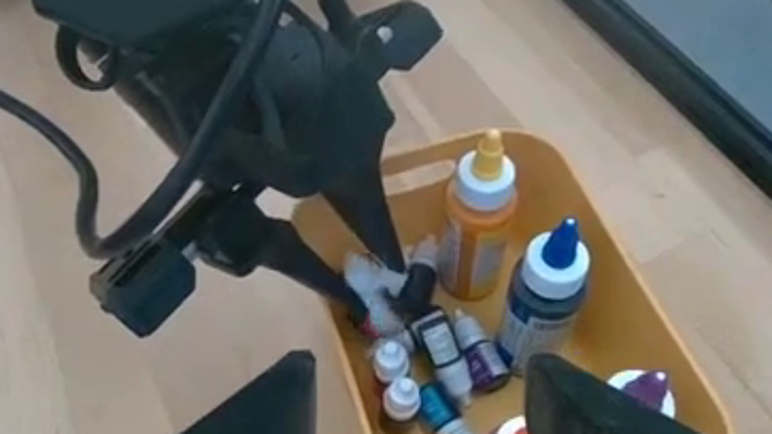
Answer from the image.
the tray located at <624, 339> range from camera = 13in
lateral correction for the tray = 5in right
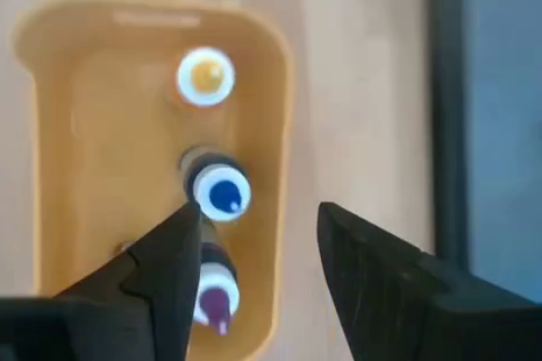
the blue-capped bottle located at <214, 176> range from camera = 7in
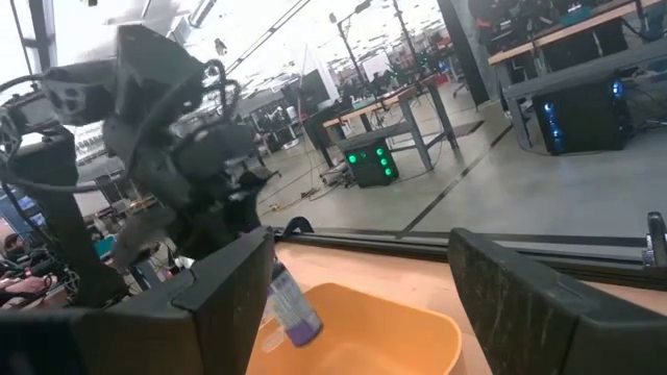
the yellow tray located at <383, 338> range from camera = 13in
